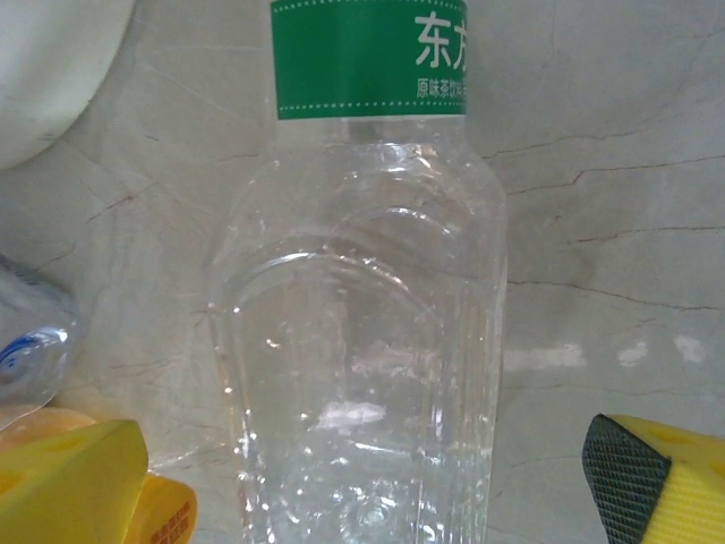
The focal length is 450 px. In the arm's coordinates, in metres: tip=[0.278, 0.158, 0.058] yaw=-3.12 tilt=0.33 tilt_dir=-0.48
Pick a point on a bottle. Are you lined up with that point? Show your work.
Bottle: at (358, 260)
Where the gripper would land: (403, 351)
Gap right in the picture ≈ -0.014 m
Gap up in the picture ≈ 0.026 m
Picture right, in the arm's axes = (cos(yaw), sin(yaw)) = (cos(-3.12), sin(-3.12)) = (-1.000, -0.022)
Picture up, in the arm's axes = (-sin(yaw), cos(yaw)) = (0.022, -1.000)
Move = gap right · picture right + gap up · picture up = -0.014 · (-1.000, -0.022) + 0.026 · (0.022, -1.000) = (0.015, -0.026) m
Target = tip + move = (0.278, 0.158) + (0.015, -0.026) = (0.293, 0.132) m
Length of the move = √(0.015² + (-0.026)²) = 0.030 m
Lined up (within 0.02 m)? 0.030 ≥ 0.02, so no
